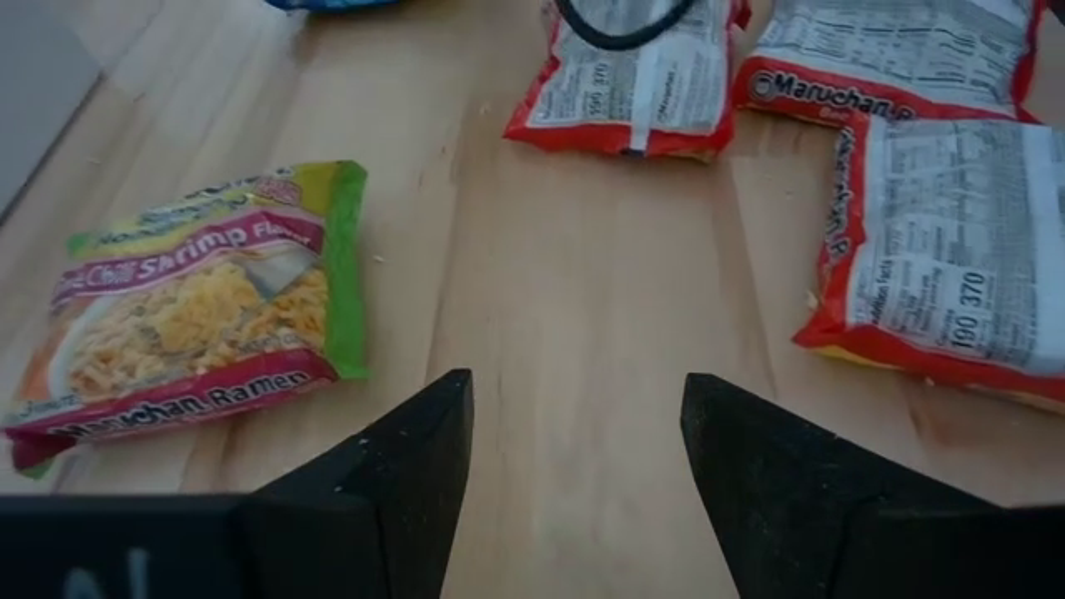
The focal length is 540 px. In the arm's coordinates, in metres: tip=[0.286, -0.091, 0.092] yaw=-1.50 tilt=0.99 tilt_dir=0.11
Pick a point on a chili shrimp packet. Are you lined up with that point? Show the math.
Chili shrimp packet: pixel (205, 321)
Spot straight below the gripper: (584, 527)
Error right in the image ≈ -0.139 m
Error up in the image ≈ 0.066 m
Image right, in the arm's axes = (cos(yaw), sin(yaw)) = (cos(-1.50), sin(-1.50)) = (0.071, -0.997)
Image up, in the arm's axes = (-sin(yaw), cos(yaw)) = (0.997, 0.071)
Move = error right * image right + error up * image up = -0.139 * (0.071, -0.997) + 0.066 * (0.997, 0.071) = (0.056, 0.143) m
New position = tip + move = (0.286, -0.091) + (0.056, 0.143) = (0.342, 0.052) m
Length of the move = sqrt(0.056^2 + 0.143^2) = 0.154 m
Lined up (within 0.02 m)? 0.154 >= 0.02, so no
